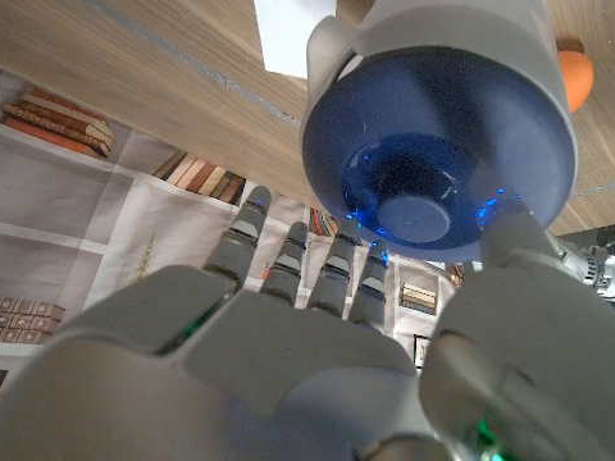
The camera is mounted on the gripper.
The range from the camera to pixel (x=149, y=161) is 26.1 inches.
Of the pair pixel (x=390, y=270) and pixel (x=268, y=81), the one farther out is pixel (x=390, y=270).
The additional distance from the camera to pixel (x=131, y=122), beyond pixel (x=270, y=65), is 7.4 inches.
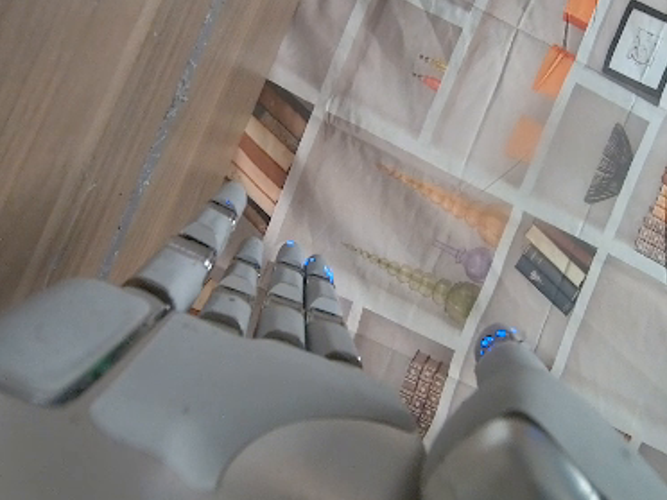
The range from the camera to pixel (x=450, y=72) is 22.3 inches.
Of the pair pixel (x=370, y=221) and pixel (x=196, y=29), the one farther out is pixel (x=370, y=221).
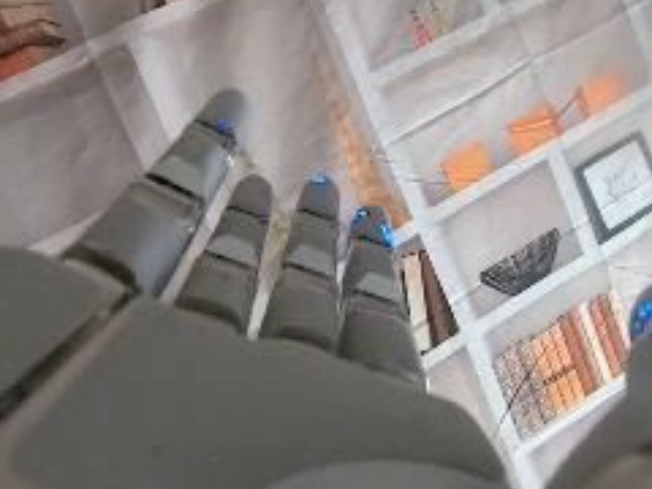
The range from the camera to pixel (x=517, y=99) is 27.8 inches.
Of the pair pixel (x=596, y=395) and pixel (x=221, y=85), the one farther out is pixel (x=596, y=395).
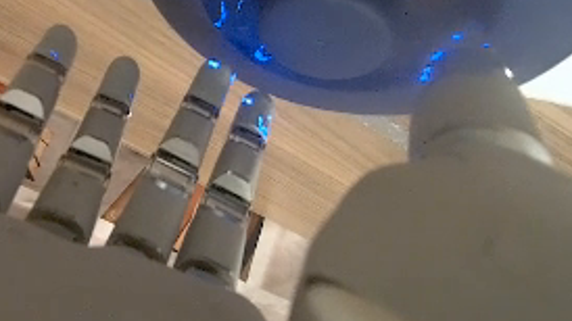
The range from the camera to pixel (x=305, y=224) is 21.6 inches.
Of the pair pixel (x=38, y=13) and pixel (x=163, y=115), the one farther out is pixel (x=163, y=115).
